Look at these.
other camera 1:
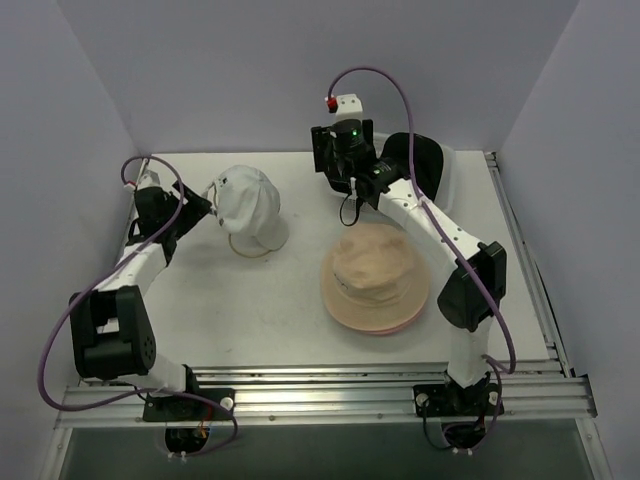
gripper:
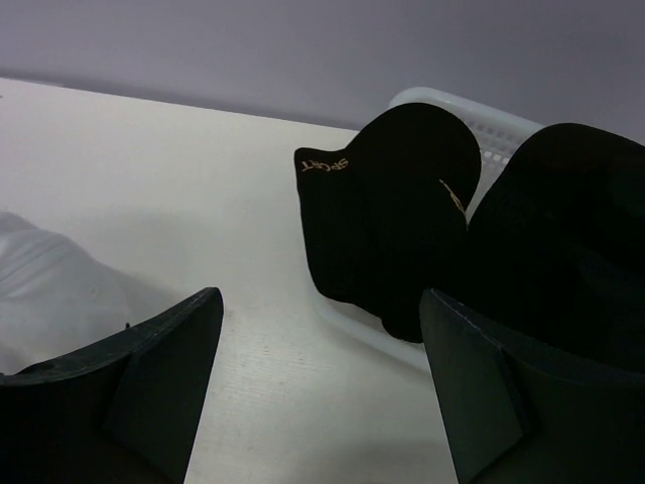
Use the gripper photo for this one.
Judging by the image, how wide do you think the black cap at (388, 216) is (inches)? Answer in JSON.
{"answer_in": 5.6}
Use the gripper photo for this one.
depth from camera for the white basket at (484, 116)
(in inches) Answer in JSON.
{"answer_in": 15.7}
